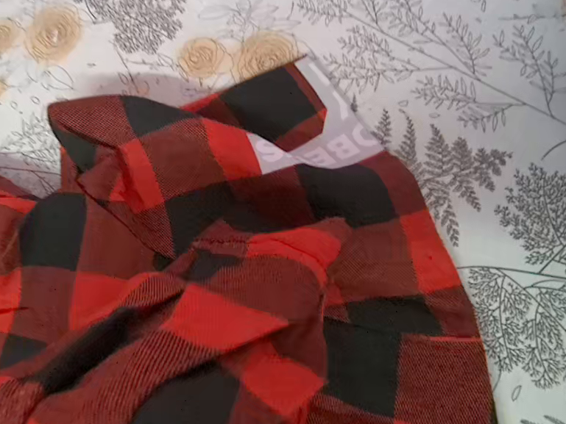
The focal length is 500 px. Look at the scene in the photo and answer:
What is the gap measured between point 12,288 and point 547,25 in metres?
0.326

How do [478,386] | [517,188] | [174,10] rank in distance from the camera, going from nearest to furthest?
[478,386] < [517,188] < [174,10]

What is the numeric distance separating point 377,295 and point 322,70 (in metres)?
0.125

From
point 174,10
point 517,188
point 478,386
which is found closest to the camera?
point 478,386

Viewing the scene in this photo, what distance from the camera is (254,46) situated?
0.990 ft

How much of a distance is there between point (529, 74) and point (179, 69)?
0.194 meters

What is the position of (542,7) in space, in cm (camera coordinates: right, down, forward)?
(13.8, -10.6, 30.0)

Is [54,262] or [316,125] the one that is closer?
[54,262]

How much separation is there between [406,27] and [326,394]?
0.196 m

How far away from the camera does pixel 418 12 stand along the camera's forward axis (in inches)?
11.90

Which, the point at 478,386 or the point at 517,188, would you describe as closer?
the point at 478,386

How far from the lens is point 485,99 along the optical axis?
0.288 meters

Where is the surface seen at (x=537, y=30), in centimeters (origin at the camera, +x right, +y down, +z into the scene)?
(13.4, -9.3, 29.7)

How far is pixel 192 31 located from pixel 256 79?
0.057m

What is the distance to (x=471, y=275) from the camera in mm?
267

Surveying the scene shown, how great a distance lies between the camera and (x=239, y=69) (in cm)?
29.8

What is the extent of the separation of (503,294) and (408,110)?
0.327 ft

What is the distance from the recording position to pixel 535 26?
0.297 meters

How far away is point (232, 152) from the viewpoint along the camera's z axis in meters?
0.257

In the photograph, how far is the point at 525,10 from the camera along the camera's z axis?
30.0 centimetres

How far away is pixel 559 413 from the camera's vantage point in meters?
0.252

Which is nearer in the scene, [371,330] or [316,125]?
[371,330]

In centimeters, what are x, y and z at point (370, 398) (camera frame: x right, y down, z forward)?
(3.8, 8.2, 24.7)
